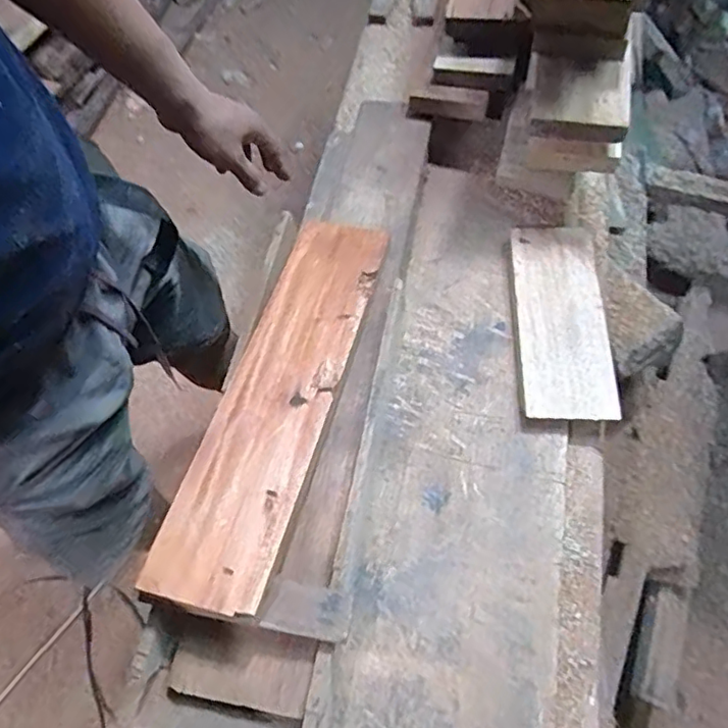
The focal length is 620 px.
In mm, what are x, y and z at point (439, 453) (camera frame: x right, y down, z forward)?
(87, 102, 703)

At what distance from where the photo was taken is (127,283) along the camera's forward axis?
0.607 m

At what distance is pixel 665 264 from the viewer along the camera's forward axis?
133.9 cm

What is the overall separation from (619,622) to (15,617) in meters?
1.147

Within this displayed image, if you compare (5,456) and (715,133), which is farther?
(715,133)

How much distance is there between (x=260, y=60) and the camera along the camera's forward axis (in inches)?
78.38

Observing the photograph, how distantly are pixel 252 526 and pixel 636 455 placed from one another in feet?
2.730

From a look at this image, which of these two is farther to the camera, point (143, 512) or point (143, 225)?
point (143, 512)

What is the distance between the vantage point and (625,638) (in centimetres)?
106.9

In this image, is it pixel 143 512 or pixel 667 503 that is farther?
pixel 667 503

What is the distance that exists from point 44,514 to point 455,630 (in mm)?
422

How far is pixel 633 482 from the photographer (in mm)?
1113

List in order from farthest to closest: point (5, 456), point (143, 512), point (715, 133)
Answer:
point (715, 133) > point (143, 512) > point (5, 456)

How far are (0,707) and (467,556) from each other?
103.7cm

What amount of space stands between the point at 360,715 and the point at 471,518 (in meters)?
0.220

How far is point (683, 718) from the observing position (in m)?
1.327

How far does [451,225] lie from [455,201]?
49mm

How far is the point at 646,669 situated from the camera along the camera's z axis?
1156 millimetres

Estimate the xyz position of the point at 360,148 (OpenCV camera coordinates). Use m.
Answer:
(-0.005, -0.299, 0.856)

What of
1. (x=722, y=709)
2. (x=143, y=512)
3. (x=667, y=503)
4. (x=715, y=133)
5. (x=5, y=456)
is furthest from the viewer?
(x=715, y=133)

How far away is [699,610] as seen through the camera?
143.7 centimetres

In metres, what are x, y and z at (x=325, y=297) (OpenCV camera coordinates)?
(-0.043, -0.075, 0.692)

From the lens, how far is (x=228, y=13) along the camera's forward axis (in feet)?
6.680
